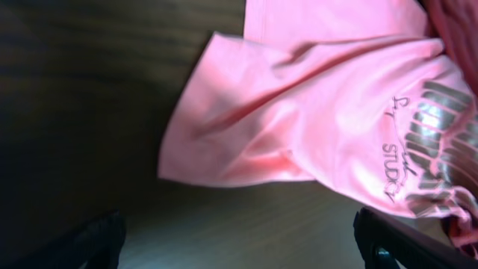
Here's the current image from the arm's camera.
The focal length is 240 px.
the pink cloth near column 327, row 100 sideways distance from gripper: right 0.071 m
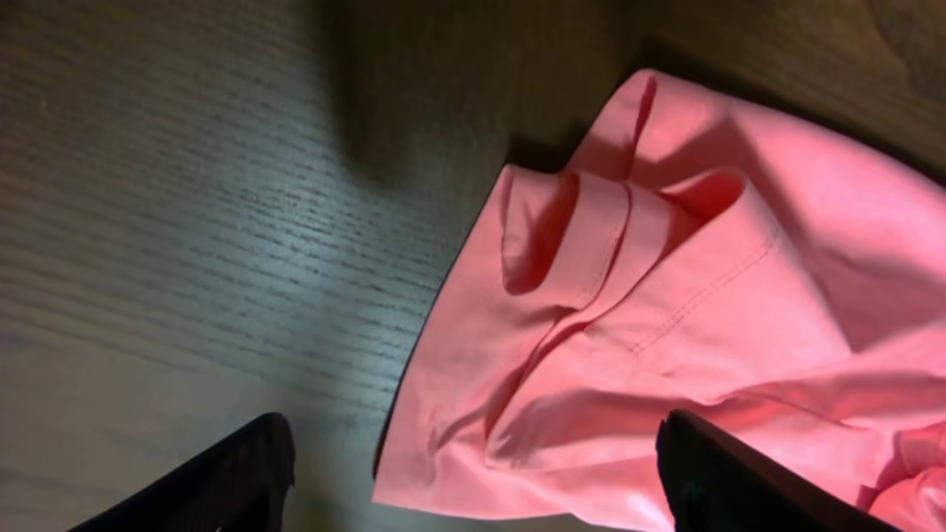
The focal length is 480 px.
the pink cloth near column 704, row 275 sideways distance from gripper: right 0.072 m
